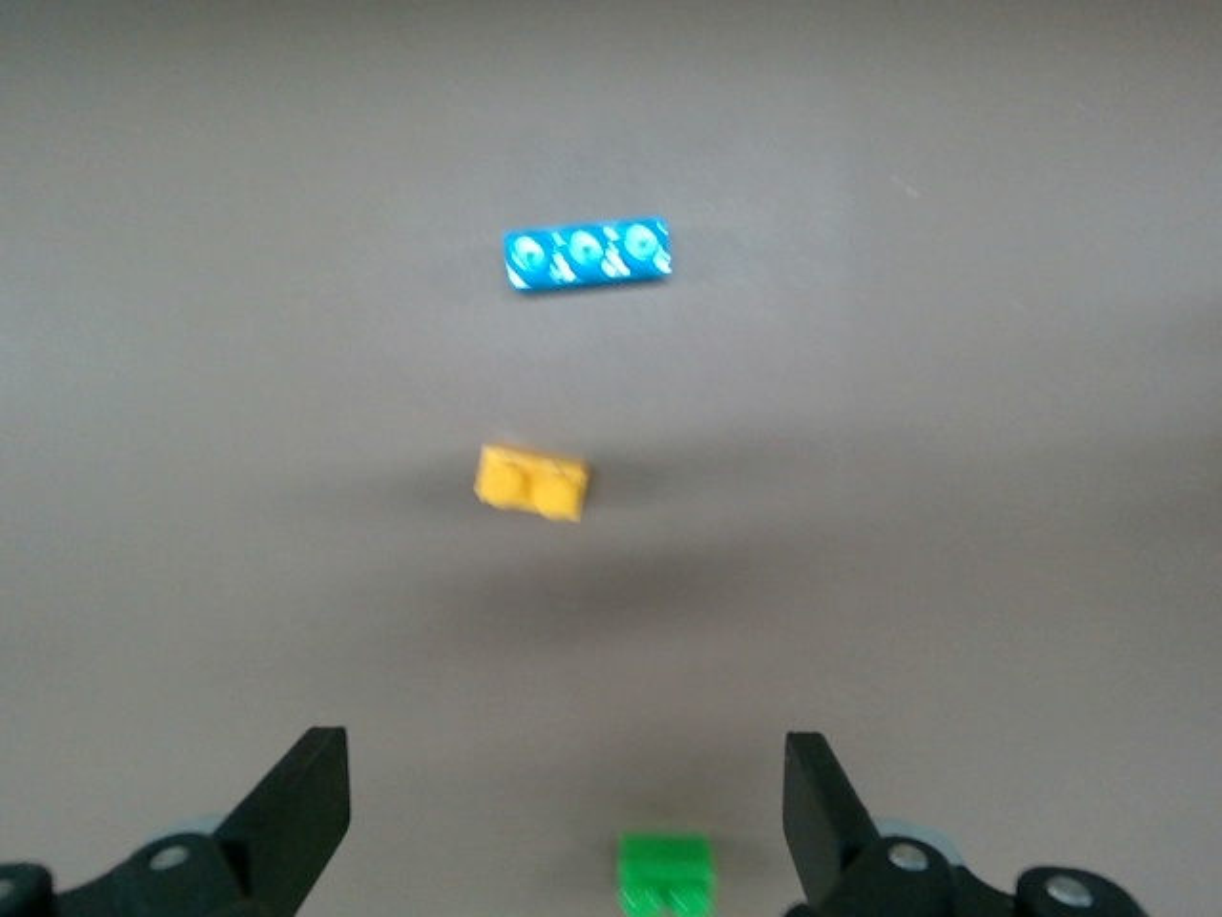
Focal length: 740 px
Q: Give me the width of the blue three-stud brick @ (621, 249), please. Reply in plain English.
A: Probably around 0.033 metres.
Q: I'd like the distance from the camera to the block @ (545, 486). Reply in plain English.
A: Looks like 0.444 metres.
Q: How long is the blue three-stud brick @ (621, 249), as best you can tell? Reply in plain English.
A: 0.092 metres end to end.
